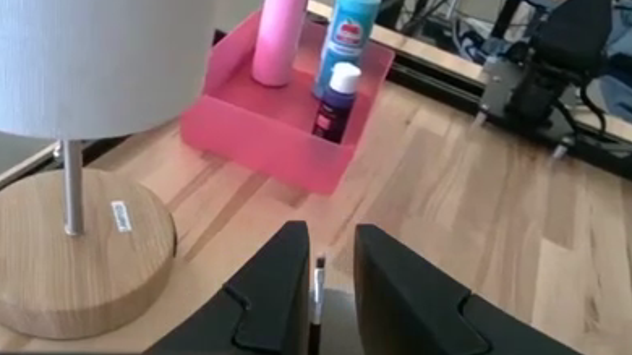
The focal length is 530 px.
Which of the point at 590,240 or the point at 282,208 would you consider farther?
the point at 590,240

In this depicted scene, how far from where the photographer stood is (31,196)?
381mm

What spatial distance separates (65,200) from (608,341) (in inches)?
17.83

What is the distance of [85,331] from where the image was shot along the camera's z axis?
1.108ft

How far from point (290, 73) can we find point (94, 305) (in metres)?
0.419

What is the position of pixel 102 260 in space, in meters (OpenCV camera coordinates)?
(-0.148, 0.057, 0.356)

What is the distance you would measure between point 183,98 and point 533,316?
358mm

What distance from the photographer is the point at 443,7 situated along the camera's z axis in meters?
2.806

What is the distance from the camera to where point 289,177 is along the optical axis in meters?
0.519

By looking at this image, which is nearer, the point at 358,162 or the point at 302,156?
the point at 302,156

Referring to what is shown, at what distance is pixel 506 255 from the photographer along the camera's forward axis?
1.703 ft

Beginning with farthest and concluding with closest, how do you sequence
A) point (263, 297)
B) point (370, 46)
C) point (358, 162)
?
point (370, 46) → point (358, 162) → point (263, 297)

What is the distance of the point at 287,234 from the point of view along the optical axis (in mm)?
99

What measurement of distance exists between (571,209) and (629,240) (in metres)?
0.065

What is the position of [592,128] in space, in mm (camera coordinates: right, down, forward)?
(375, -67, 732)

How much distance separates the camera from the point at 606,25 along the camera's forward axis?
61.8 cm

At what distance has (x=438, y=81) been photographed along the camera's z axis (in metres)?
0.771

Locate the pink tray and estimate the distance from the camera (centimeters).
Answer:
[248, 135], 50.1 centimeters
